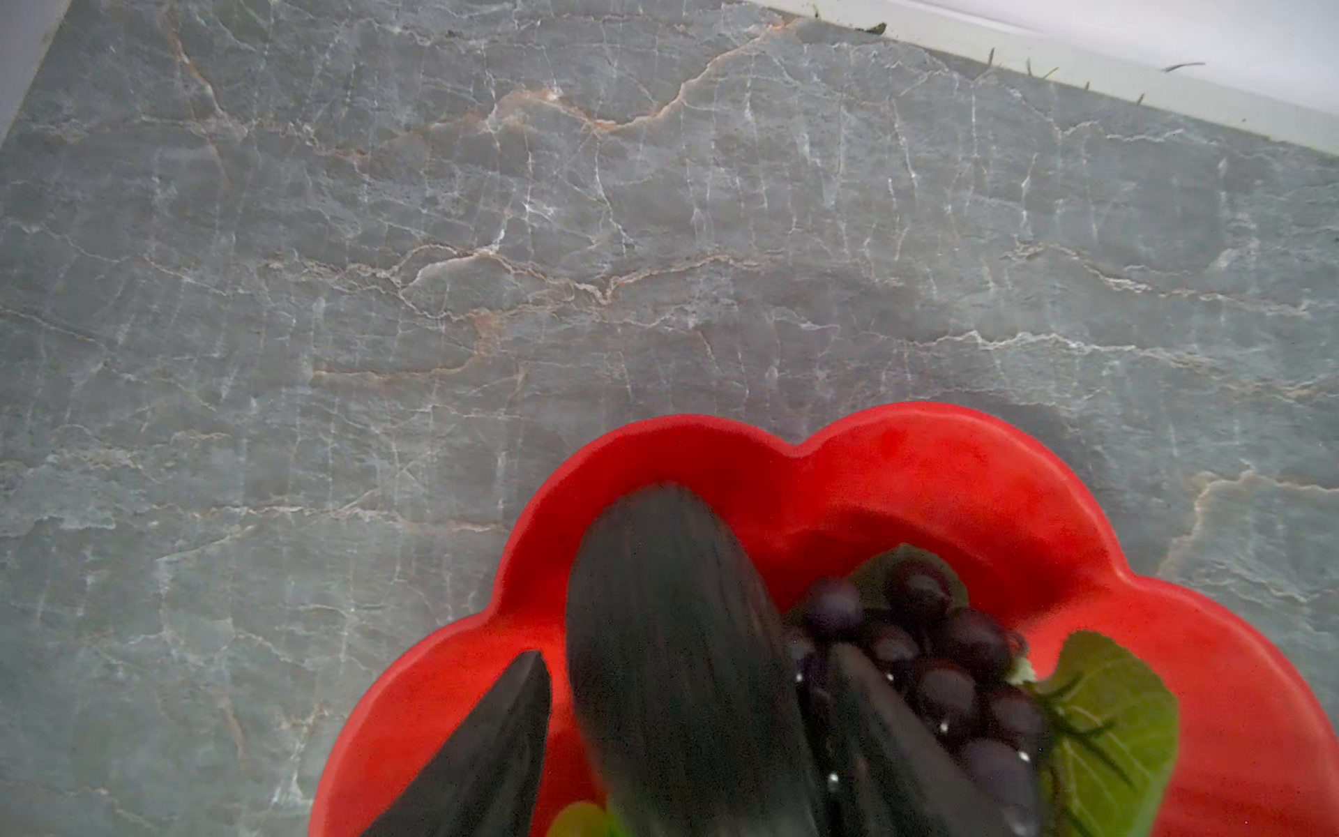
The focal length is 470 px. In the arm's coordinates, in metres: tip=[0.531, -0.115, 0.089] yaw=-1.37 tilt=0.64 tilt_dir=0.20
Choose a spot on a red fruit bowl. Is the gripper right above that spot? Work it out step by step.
Red fruit bowl: at (927, 475)
Going straight down, the gripper lands at: (670, 684)
Offset right in the picture ≈ 0.074 m
Offset up in the picture ≈ 0.040 m
Picture right, in the arm's axes = (cos(yaw), sin(yaw)) = (cos(-1.37), sin(-1.37)) = (0.199, -0.980)
Picture up, in the arm's axes = (-sin(yaw), cos(yaw)) = (0.980, 0.199)
Move = offset right × picture right + offset up × picture up = 0.074 × (0.199, -0.980) + 0.040 × (0.980, 0.199) = (0.054, -0.065) m
Target = tip + move = (0.531, -0.115) + (0.054, -0.065) = (0.585, -0.180) m
Length of the move = √(0.054² + (-0.065)²) = 0.085 m
Lined up (within 0.02 m)? 0.085 ≥ 0.02, so no
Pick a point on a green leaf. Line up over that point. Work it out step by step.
Green leaf: at (1104, 695)
Going straight down, the gripper lands at: (670, 684)
Offset right in the picture ≈ 0.104 m
Offset up in the picture ≈ -0.010 m
Picture right, in the arm's axes = (cos(yaw), sin(yaw)) = (cos(-1.37), sin(-1.37)) = (0.199, -0.980)
Picture up, in the arm's axes = (-sin(yaw), cos(yaw)) = (0.980, 0.199)
Move = offset right × picture right + offset up × picture up = 0.104 × (0.199, -0.980) + (-0.010) × (0.980, 0.199) = (0.011, -0.104) m
Target = tip + move = (0.531, -0.115) + (0.011, -0.104) = (0.542, -0.219) m
Length of the move = √(0.011² + (-0.104)²) = 0.105 m
Lined up to begin with (within 0.02 m)? 0.105 ≥ 0.02, so no
